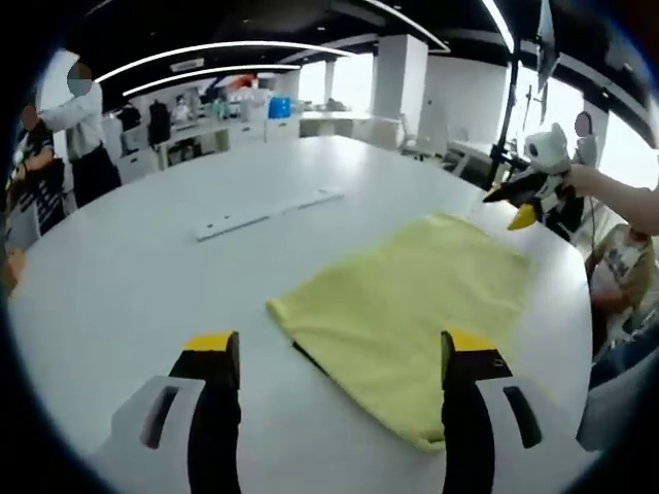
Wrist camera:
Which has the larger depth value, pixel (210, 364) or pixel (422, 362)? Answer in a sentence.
That's pixel (422, 362).
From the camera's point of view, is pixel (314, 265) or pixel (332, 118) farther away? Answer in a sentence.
Pixel (332, 118) is the more distant one.
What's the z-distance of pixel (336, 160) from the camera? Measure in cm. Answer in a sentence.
Its depth is about 65.1 centimetres.
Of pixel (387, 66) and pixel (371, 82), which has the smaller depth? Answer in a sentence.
Pretty sure it's pixel (387, 66).
